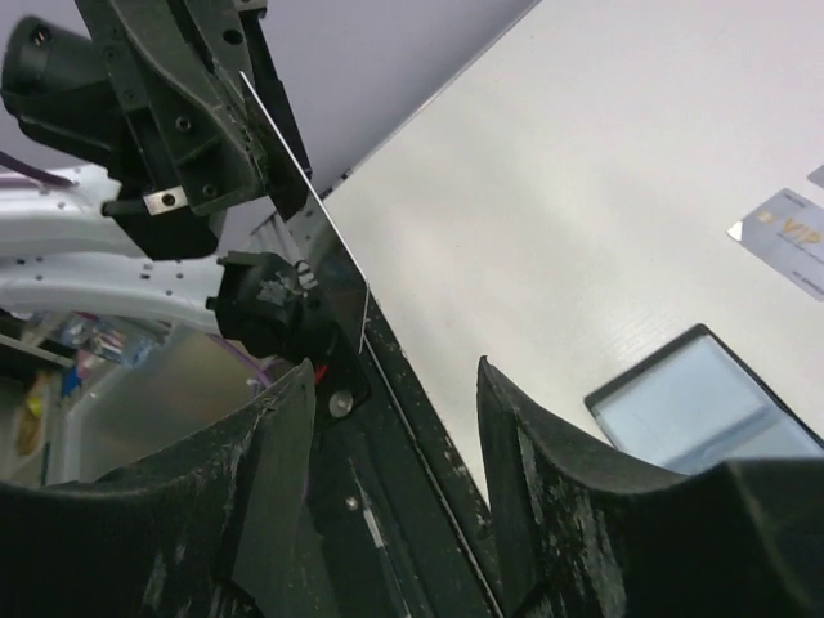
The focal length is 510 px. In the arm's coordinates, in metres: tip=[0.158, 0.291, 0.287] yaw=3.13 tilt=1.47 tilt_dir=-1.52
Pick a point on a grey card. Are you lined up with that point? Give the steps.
Grey card: pixel (782, 232)
Where the gripper would land, going straight down: (614, 527)
Gap right in the picture ~ 0.164 m
Gap up in the picture ~ 0.184 m
Picture right, in the arm's axes = (cos(yaw), sin(yaw)) = (cos(3.13), sin(3.13)) = (-1.000, 0.012)
Picture up, in the arm's axes = (-sin(yaw), cos(yaw)) = (-0.012, -1.000)
Move = gap right * picture right + gap up * picture up = 0.164 * (-1.000, 0.012) + 0.184 * (-0.012, -1.000) = (-0.166, -0.182) m
New position = tip + move = (0.158, 0.291) + (-0.166, -0.182) = (-0.008, 0.109) m
Distance to move = sqrt((-0.166)**2 + (-0.182)**2) = 0.246 m
Lined up (within 0.02 m)? 0.246 >= 0.02, so no
